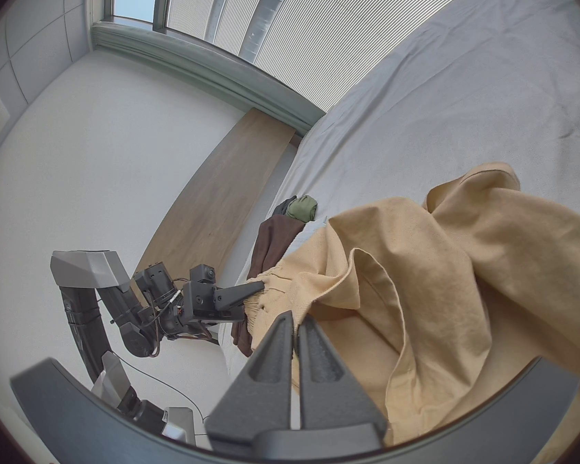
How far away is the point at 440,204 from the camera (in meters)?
0.112

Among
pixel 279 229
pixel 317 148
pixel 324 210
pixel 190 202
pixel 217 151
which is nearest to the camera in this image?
pixel 324 210

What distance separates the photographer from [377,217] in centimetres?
15.0

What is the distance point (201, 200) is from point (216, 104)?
844 millimetres

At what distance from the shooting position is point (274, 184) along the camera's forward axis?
3.643ft

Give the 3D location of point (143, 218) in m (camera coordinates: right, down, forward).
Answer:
(-0.774, -0.061, 0.777)

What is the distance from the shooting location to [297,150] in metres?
1.182

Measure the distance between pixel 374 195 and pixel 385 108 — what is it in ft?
0.919

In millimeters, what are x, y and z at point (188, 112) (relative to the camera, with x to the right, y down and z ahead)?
(-730, -836, 1004)

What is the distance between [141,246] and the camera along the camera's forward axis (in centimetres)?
74.7

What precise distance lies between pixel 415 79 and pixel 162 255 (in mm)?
1158

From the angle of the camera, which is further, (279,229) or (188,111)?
(188,111)

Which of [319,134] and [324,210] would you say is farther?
[319,134]

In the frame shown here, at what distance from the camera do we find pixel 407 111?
27.6cm

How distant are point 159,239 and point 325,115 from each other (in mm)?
1234

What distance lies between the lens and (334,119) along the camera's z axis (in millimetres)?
772

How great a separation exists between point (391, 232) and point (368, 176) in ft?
0.732

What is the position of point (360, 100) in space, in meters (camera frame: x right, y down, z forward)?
(0.286, -0.529, 0.579)

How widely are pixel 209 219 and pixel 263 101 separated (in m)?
0.904

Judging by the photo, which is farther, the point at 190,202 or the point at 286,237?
the point at 190,202

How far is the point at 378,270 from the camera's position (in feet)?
0.437

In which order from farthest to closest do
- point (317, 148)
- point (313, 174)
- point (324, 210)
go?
point (317, 148) → point (313, 174) → point (324, 210)

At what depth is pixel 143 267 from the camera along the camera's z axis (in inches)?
28.16
